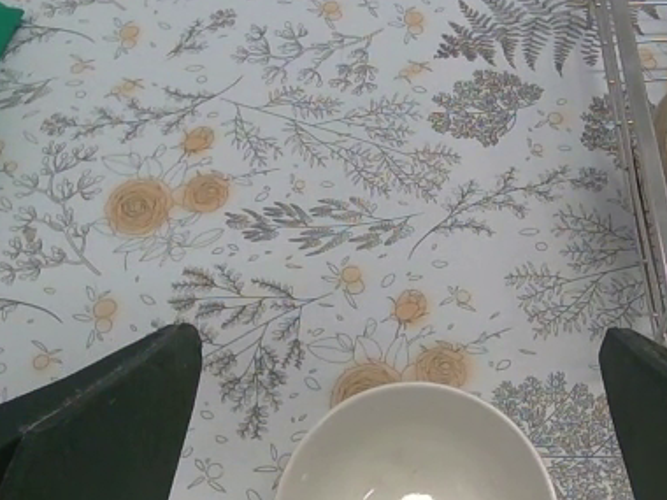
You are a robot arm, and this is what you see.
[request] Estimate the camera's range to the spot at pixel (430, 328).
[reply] 37.1cm.
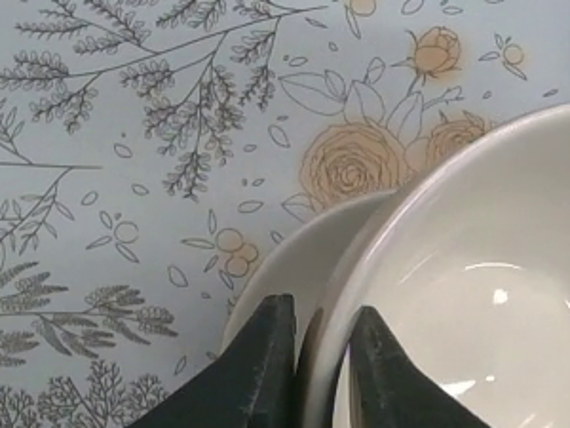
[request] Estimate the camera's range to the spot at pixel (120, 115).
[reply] 27.4cm.
